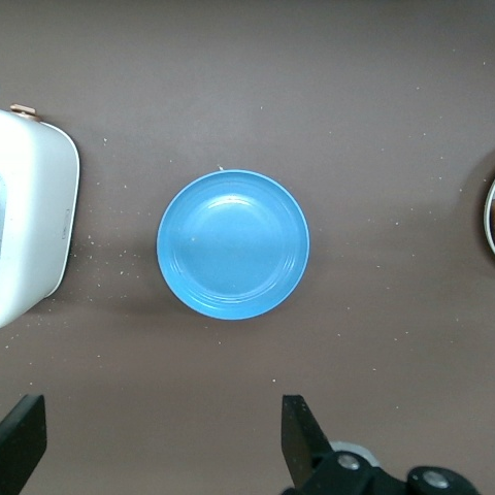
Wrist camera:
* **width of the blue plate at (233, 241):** 20 cm
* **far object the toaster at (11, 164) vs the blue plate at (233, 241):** the blue plate
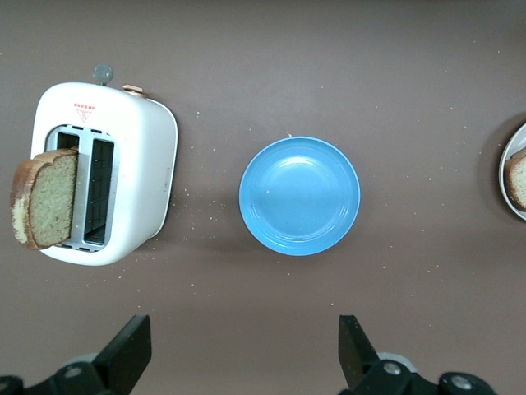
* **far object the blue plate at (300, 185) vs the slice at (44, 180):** the blue plate
